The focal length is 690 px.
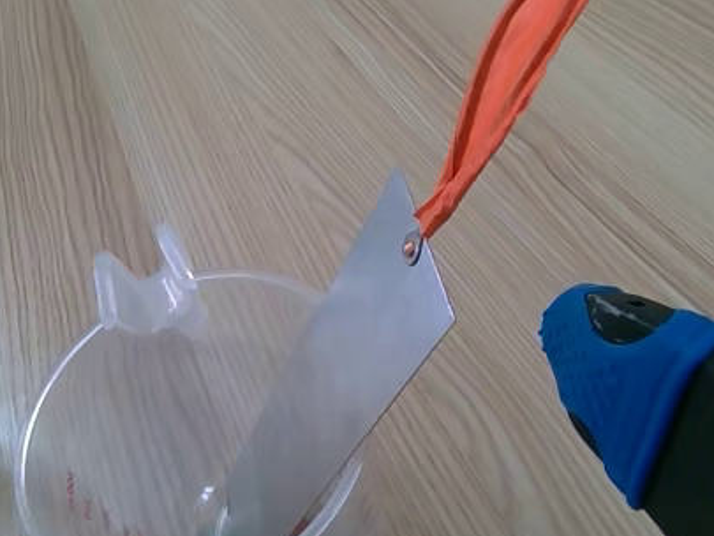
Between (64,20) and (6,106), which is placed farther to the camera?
(64,20)

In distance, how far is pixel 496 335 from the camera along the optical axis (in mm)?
274

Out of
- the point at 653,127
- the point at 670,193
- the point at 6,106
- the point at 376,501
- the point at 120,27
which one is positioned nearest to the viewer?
the point at 376,501

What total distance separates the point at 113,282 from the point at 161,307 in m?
0.019

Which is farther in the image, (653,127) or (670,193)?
(653,127)

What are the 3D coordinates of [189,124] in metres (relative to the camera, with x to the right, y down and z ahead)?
(-0.098, -0.084, 0.403)

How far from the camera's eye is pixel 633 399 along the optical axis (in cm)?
9.2

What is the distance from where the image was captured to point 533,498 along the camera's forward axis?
0.231 metres

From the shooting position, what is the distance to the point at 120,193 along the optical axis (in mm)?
374

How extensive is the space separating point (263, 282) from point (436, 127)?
7.54 inches

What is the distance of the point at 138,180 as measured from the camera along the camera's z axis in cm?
37.7

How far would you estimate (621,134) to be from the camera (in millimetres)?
332

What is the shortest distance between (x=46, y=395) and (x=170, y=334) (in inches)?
1.53

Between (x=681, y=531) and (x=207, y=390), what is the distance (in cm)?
16.5

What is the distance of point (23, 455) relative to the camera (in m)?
0.174

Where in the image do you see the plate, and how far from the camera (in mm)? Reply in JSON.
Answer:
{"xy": [339, 383], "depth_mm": 166}

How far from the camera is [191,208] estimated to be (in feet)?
1.165

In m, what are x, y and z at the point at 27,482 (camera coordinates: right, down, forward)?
(-0.084, 0.055, 0.170)
